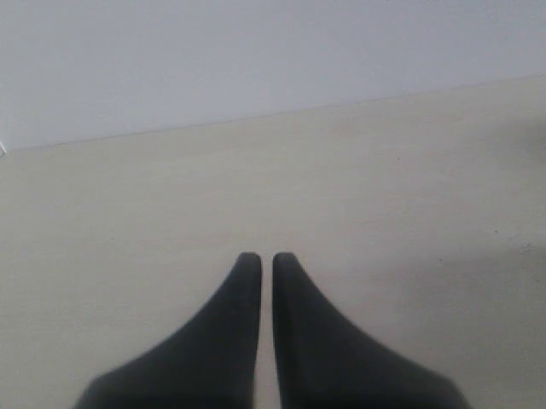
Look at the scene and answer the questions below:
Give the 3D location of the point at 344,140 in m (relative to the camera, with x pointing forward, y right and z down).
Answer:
(0.569, 0.099, -0.062)

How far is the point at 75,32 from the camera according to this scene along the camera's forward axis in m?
0.575

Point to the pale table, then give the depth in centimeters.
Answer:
[128, 255], 42.8 centimeters

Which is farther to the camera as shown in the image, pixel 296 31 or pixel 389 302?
pixel 296 31

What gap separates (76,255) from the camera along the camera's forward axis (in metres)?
0.440

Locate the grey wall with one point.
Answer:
(255,59)

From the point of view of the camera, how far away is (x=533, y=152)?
1.574ft

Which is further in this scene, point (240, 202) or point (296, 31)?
point (296, 31)

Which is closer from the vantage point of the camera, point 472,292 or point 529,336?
point 529,336

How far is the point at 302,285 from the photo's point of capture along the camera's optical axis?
93mm

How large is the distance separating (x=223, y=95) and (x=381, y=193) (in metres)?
0.306

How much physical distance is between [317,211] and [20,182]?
1.408ft

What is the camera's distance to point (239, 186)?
1.668 feet

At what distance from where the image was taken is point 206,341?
0.070 metres

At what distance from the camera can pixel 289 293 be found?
0.089 metres

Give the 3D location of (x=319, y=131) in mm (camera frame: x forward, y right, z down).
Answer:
(599, 69, -77)

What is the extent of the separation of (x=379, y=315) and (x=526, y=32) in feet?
1.681

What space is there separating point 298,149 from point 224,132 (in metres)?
0.136

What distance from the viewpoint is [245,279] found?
96mm
